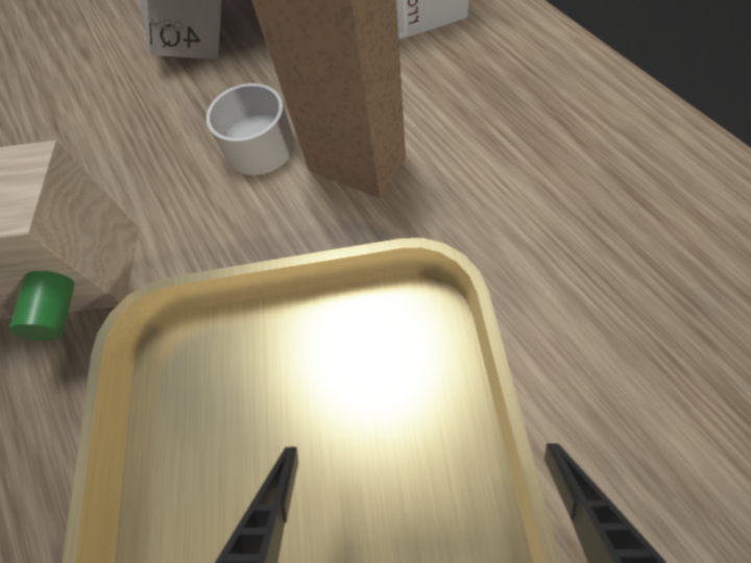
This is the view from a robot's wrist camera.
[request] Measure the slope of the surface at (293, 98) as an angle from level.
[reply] 90 degrees
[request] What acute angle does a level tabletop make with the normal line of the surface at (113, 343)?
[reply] 0 degrees
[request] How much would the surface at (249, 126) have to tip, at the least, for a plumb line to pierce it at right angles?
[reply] 0 degrees
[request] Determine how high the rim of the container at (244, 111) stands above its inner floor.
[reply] 1.8 centimetres
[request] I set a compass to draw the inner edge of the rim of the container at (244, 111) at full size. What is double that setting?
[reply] 3.3 centimetres
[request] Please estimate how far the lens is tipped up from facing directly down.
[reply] 27 degrees
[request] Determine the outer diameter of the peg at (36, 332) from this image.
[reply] 1.7 centimetres
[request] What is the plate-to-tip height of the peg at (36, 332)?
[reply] 2.1 centimetres
